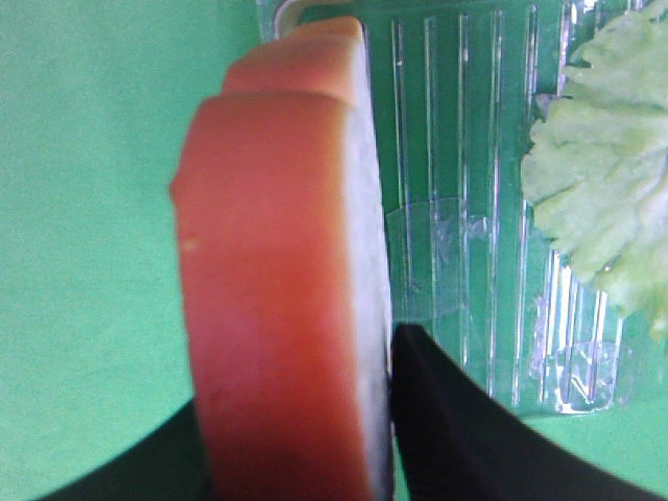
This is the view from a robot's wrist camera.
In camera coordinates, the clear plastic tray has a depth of 177 millimeters.
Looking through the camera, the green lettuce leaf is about 186 millimeters away.
